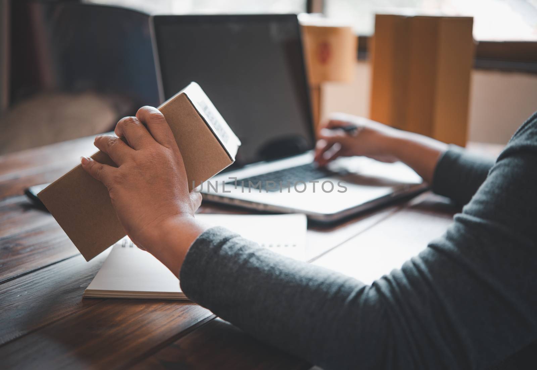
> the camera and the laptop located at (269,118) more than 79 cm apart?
Yes.
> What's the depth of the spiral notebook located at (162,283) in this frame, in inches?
About 26.6 in from the camera.
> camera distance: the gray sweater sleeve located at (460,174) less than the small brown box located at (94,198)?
No.
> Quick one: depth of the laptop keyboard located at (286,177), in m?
0.965 m.
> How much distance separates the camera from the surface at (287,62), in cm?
That's 110.8 cm.
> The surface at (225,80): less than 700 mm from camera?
No.
